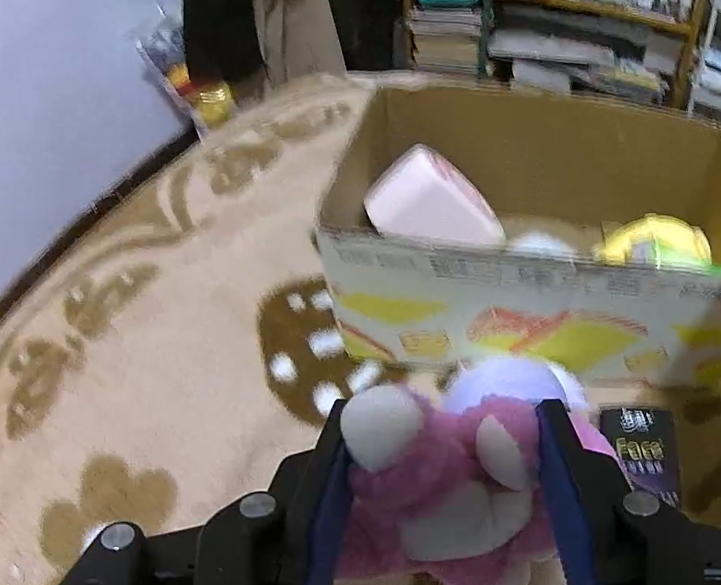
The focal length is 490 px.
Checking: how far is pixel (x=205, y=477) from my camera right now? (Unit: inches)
Maybe 10.1 inches.
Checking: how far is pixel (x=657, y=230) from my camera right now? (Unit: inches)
Maybe 10.4 inches.
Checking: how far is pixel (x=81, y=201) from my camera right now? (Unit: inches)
Maybe 43.4 inches.
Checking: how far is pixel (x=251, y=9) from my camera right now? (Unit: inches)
Maybe 38.6 inches.
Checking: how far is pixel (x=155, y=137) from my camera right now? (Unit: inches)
Maybe 48.3 inches.
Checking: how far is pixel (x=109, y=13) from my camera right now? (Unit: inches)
Maybe 36.4 inches.
